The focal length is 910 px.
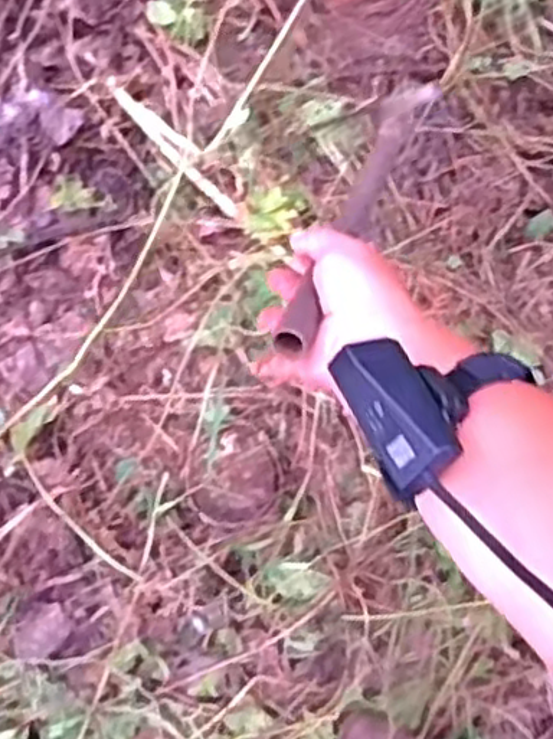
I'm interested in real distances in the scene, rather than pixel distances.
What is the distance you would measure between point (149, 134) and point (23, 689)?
0.76 metres

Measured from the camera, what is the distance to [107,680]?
47.49 inches

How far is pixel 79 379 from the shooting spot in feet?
4.24

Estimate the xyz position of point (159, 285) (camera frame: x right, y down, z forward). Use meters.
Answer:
(-0.172, -0.124, 1.329)

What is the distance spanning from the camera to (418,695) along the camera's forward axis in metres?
1.14

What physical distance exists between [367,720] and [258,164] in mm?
743

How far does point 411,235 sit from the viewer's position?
4.260ft

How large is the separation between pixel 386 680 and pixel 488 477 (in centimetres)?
81.4

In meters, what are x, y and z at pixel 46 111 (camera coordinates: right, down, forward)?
(-0.347, -0.390, 1.353)

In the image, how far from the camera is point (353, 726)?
3.656 ft

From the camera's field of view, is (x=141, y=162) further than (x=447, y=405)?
Yes

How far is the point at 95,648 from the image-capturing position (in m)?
1.21

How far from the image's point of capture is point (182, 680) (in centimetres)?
119.1

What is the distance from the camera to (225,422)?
1.22 metres

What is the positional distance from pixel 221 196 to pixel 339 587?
556 mm

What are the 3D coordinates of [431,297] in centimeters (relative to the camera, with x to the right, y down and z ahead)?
(20.7, -9.9, 122.0)

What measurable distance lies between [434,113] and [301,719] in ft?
2.73

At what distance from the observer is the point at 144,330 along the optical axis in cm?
131.9

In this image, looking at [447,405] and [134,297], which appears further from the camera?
[134,297]

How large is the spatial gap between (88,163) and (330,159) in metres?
0.36
